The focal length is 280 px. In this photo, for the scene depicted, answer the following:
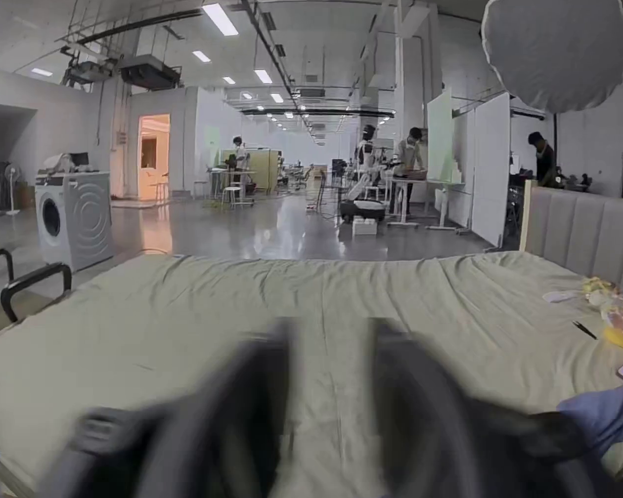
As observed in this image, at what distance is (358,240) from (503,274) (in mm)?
2565

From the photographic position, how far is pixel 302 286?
980 millimetres

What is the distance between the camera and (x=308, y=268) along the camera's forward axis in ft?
3.80

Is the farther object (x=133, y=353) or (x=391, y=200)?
(x=391, y=200)

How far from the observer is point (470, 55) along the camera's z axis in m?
5.46

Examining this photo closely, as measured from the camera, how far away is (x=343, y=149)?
281.14 inches

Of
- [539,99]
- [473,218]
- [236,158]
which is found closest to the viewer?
[539,99]

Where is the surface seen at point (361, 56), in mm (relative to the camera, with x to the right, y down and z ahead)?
(1467, -5759, 6984)

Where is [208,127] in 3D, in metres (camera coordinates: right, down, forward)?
(-2.811, -3.141, 6.740)

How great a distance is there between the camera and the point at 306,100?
7.22 metres

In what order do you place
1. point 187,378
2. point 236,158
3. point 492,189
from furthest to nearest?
point 236,158 → point 492,189 → point 187,378

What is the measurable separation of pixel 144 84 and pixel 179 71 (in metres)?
1.17

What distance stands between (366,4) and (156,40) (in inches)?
218.31

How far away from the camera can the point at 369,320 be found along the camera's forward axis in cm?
76.0

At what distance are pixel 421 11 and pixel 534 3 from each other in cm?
363.5

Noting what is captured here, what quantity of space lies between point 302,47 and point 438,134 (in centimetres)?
565.9

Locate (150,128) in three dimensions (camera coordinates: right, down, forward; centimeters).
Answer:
(-448.4, -307.7, 642.3)

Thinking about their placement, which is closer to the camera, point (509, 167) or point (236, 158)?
point (509, 167)

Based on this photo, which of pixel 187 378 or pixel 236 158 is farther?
pixel 236 158

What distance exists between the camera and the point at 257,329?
2.354ft

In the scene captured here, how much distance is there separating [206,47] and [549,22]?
8.05 m

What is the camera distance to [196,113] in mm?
6164

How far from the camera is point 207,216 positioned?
16.217ft
